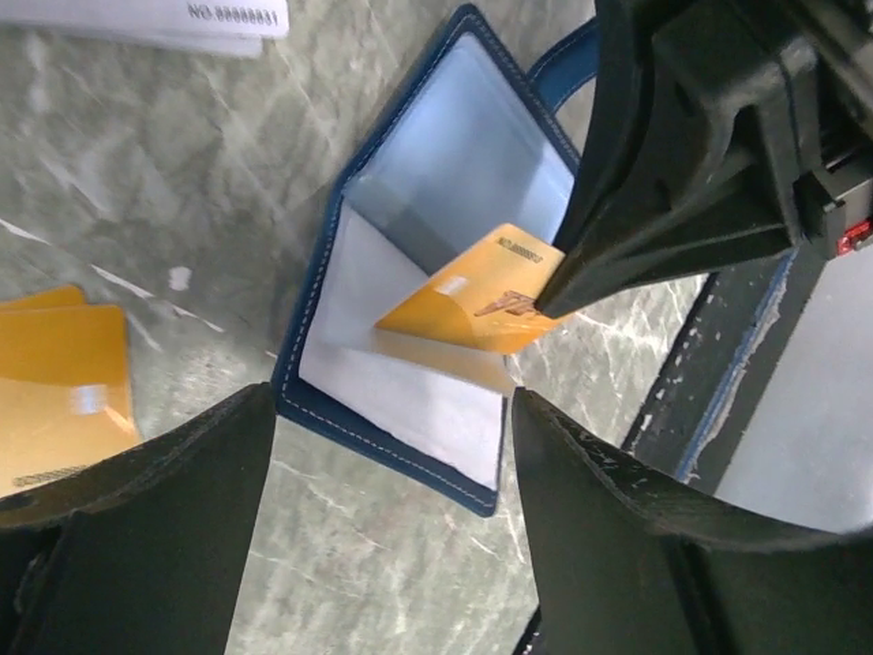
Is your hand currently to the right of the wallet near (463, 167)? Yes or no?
no

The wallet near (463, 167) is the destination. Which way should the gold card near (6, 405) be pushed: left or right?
right

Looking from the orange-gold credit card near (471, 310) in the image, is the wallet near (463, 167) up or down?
up

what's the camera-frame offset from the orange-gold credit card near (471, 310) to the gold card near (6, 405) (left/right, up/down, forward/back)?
5.0 in left, 1.1 in down, 1.5 in back

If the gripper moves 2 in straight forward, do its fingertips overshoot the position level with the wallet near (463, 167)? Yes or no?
no

